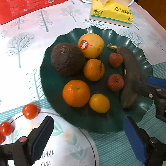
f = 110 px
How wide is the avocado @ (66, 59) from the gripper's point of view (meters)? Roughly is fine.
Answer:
about 0.05 m
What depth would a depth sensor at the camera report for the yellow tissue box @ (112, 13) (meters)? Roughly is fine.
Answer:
about 0.25 m
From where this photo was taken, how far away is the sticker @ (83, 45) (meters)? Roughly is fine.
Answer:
about 0.19 m
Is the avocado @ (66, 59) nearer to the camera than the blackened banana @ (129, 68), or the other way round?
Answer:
the avocado
